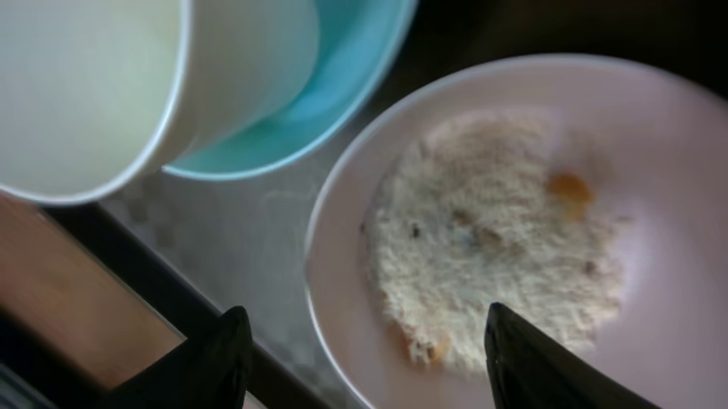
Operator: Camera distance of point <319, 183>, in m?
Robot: ~0.152 metres.
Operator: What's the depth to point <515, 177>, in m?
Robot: ~0.134 metres.
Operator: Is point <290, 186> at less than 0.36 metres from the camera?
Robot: Yes.
